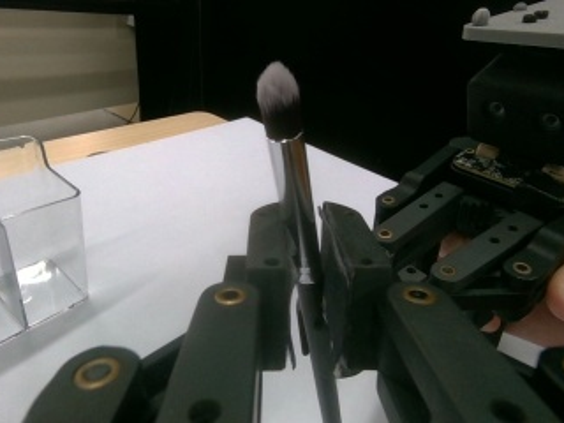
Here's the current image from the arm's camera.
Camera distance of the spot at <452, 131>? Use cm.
92.8cm.
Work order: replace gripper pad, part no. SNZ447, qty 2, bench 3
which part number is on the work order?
The part number is SNZ447.
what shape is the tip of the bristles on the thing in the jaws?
The bristle tip tapers to a rounded point.
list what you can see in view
I can see a makeup brush in a black gripper, a clear divided container, a white sheet on a wooden table, another black gripper mechanism and part of a hand.
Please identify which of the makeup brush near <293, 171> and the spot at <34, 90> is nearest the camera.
The makeup brush near <293, 171> is nearer the lens.
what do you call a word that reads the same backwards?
a palindrome
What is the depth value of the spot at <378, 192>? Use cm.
I'd estimate 48.7cm.
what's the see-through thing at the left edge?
It's a clear plastic container with a divider.
